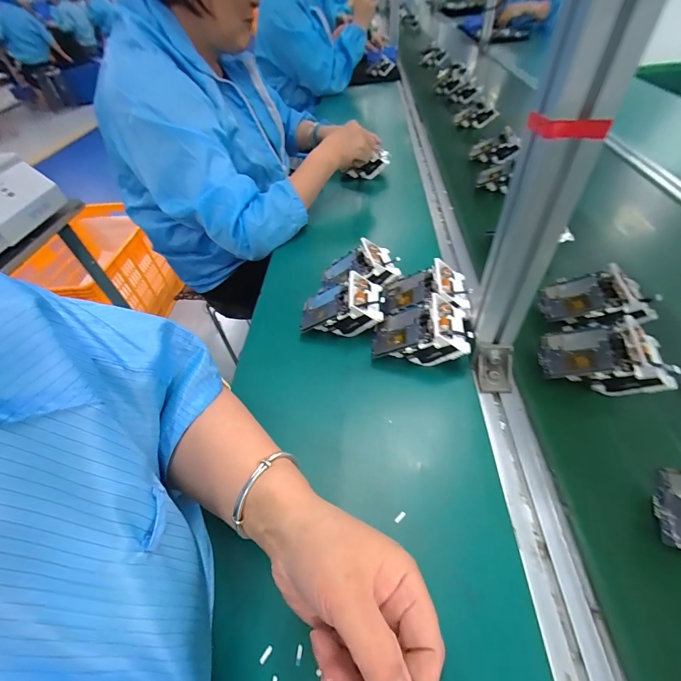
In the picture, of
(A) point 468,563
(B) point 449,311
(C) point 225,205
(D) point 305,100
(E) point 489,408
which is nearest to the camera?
(A) point 468,563

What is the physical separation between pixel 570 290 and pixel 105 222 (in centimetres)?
201.5

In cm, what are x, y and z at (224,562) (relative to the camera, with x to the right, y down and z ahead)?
(-10.0, 19.2, 28.9)

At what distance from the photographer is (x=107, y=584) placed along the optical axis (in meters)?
0.159

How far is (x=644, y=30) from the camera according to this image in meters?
0.192

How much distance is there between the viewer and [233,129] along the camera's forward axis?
656 millimetres

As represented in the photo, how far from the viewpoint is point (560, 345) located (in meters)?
0.393

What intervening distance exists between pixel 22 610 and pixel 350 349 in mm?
358

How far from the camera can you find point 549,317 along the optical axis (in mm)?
435

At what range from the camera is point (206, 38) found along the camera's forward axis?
0.634 m

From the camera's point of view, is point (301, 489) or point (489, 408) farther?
point (489, 408)

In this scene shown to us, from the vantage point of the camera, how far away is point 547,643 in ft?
0.807

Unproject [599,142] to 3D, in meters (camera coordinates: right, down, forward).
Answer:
(0.173, -0.132, 0.223)

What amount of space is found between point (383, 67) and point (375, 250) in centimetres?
136.0

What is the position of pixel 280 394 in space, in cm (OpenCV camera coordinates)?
(-7.9, 7.2, 44.2)

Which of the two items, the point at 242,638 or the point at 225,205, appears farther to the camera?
the point at 225,205

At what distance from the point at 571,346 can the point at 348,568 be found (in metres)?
0.355

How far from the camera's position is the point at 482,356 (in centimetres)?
38.4

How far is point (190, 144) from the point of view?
57.1cm

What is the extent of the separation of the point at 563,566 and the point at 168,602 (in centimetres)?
29.9

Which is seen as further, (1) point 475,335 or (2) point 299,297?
(2) point 299,297

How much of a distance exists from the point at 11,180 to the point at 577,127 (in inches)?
44.28

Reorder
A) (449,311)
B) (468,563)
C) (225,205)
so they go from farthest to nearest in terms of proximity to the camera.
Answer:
(225,205)
(449,311)
(468,563)
